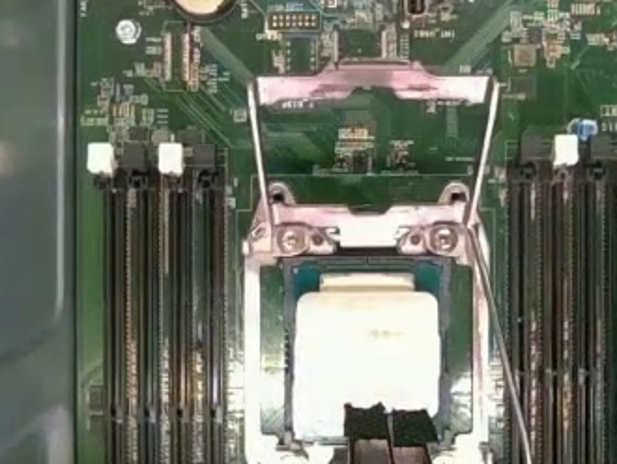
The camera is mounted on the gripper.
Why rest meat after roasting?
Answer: Resting lets the juices settle so the meat stays moist when cut.
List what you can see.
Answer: A motherboard, a processor, an open metal socket frame with levers, memory slots with black and white latches, and dark gripper tips.
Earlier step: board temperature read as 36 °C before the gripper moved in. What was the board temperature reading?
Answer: 36 °C
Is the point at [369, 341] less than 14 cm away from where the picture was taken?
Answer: No.
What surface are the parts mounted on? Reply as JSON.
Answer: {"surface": "green circuit board"}
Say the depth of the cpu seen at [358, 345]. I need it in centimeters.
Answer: 22.8 cm.
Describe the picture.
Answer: A dark-tipped gripper reaches over a processor in an open socket on a green motherboard, with memory slots on both sides.
